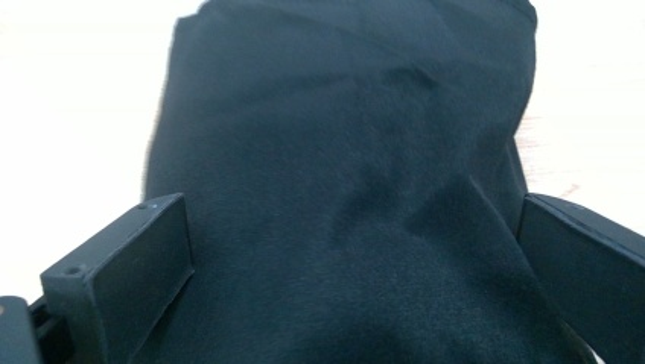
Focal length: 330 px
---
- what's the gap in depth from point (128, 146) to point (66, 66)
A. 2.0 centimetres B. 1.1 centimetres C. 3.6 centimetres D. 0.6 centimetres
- C
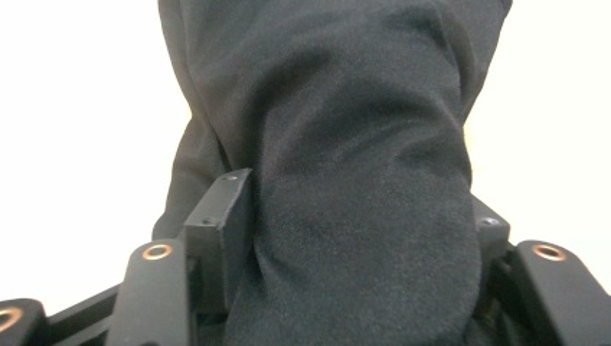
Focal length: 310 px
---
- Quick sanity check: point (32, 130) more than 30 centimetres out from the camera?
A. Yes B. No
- B
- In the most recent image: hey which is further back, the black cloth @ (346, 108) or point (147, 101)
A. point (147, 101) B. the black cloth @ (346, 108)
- A
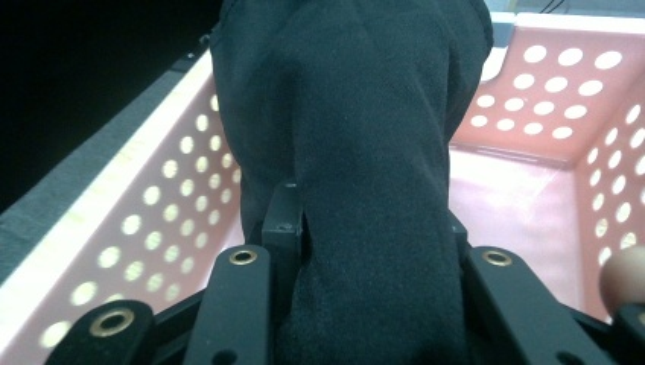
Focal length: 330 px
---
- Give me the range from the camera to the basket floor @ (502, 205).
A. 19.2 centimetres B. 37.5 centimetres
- A
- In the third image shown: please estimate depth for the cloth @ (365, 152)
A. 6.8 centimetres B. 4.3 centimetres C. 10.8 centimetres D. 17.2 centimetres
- A
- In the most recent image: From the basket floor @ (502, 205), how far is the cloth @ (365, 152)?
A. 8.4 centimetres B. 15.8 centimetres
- B
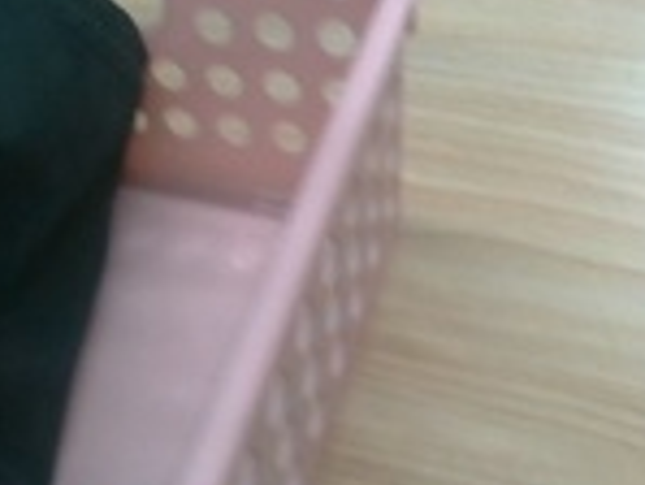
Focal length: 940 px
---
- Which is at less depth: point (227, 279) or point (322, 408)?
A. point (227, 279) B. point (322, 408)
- B
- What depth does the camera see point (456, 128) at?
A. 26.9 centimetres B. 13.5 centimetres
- A
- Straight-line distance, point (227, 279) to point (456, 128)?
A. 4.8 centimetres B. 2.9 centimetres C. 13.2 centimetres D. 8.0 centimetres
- D
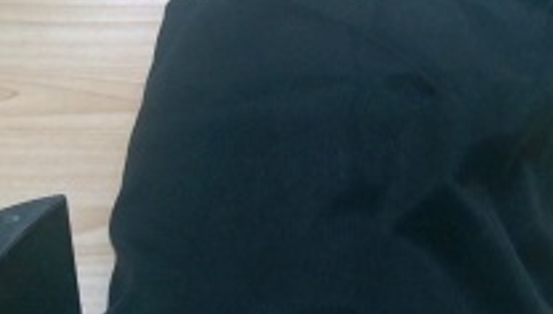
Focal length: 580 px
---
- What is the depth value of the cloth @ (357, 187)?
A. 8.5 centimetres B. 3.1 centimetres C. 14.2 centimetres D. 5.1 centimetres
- C
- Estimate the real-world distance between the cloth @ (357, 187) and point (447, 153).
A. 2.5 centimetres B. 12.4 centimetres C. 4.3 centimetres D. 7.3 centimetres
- A
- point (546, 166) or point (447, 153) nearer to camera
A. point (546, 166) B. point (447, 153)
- B
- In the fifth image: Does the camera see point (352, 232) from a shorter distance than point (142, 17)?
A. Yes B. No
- A
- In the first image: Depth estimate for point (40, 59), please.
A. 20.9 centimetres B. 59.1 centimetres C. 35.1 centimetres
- A
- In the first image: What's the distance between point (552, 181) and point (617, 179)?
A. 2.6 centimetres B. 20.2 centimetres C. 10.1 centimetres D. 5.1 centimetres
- A
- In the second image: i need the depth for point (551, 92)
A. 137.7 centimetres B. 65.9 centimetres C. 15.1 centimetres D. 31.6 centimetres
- C
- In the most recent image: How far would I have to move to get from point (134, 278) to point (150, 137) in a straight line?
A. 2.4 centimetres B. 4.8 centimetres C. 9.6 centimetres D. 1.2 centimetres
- B
